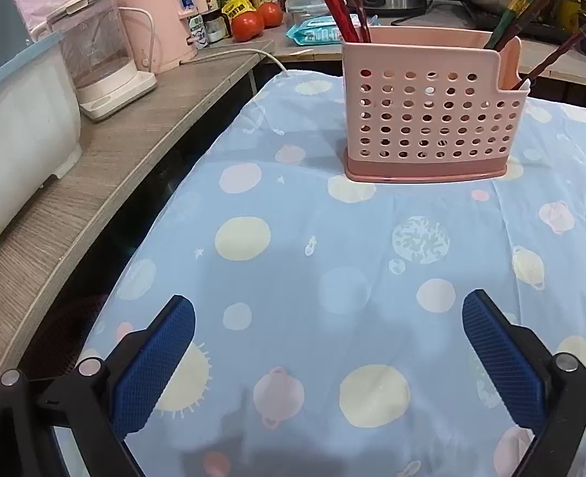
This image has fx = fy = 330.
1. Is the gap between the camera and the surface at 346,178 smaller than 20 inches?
yes
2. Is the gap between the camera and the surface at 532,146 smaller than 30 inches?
yes
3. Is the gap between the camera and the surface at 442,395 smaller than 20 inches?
yes
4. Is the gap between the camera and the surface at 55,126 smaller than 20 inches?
yes
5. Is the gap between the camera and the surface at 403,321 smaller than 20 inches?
yes
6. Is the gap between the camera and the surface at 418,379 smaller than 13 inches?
yes
